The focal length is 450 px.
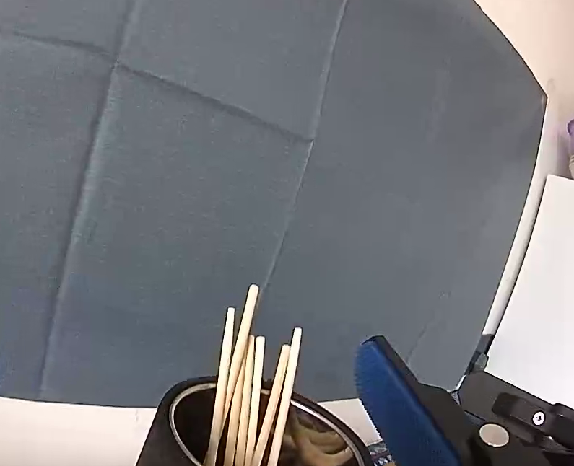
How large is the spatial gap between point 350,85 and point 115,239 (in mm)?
287

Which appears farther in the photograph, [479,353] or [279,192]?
[479,353]

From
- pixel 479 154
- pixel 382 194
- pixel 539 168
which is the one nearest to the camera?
pixel 382 194

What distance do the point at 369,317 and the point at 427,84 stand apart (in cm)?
30.8

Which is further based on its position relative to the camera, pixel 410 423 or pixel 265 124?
pixel 265 124

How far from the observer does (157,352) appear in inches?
15.89

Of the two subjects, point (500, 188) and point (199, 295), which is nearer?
point (199, 295)

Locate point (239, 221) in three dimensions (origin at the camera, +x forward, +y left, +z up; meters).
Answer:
(0.411, 0.044, 0.011)

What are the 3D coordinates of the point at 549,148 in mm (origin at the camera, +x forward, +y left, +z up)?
(839, -590, 171)

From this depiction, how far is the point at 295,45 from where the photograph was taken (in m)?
0.399

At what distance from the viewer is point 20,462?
0.911 ft

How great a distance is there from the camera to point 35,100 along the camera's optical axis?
27.5 cm

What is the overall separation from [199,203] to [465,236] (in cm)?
47.5

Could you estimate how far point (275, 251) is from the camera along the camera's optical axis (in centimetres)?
44.7

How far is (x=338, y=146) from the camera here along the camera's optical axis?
46.1cm

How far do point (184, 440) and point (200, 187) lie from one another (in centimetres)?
22.5

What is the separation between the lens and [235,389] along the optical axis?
0.744 feet

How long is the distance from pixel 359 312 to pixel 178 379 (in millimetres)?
247

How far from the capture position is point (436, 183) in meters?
0.588

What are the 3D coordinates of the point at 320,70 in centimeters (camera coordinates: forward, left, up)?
(42.4, -3.9, 16.0)

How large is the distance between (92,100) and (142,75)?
4.5 centimetres

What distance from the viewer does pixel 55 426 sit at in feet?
1.118

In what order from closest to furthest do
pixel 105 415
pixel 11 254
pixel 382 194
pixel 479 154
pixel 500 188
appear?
pixel 11 254 → pixel 105 415 → pixel 382 194 → pixel 479 154 → pixel 500 188
